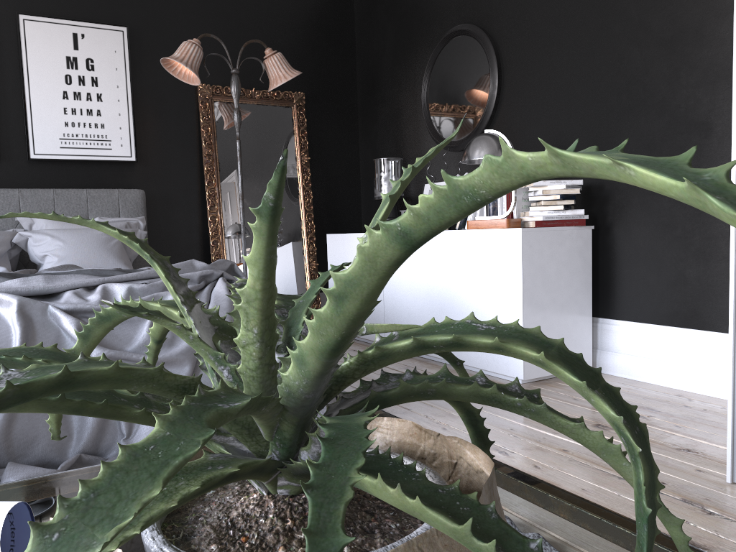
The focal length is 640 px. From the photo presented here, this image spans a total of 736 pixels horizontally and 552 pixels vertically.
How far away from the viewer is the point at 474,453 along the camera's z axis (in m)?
0.40

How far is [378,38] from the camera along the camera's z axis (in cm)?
579

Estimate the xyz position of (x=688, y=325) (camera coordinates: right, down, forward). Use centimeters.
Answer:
(169, 20, 336)

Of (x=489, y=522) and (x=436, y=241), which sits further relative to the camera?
(x=436, y=241)

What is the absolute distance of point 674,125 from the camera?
11.0 ft

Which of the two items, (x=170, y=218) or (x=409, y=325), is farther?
(x=170, y=218)

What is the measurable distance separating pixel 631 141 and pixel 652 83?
320 millimetres

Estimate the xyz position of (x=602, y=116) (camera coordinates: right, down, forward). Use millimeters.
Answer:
(1374, -1011, 3731)

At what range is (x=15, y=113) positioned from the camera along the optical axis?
4.78 meters

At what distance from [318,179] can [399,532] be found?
5.85 meters

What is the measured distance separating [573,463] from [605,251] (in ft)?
5.78

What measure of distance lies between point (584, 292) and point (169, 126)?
3.61 m

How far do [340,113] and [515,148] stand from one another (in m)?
2.28

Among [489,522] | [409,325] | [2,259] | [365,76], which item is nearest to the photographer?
[489,522]

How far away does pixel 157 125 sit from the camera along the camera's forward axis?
5.29m

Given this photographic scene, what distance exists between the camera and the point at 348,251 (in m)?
5.21

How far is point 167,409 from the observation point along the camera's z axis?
325 mm

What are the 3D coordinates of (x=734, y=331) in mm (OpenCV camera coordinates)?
(1207, 142, 2100)

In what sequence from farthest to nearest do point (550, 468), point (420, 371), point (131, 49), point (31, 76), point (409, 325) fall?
point (131, 49) → point (31, 76) → point (420, 371) → point (550, 468) → point (409, 325)

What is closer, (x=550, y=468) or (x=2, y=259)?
(x=550, y=468)

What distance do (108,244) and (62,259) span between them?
0.33 metres

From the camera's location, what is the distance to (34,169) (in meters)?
4.86

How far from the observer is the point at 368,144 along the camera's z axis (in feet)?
20.0
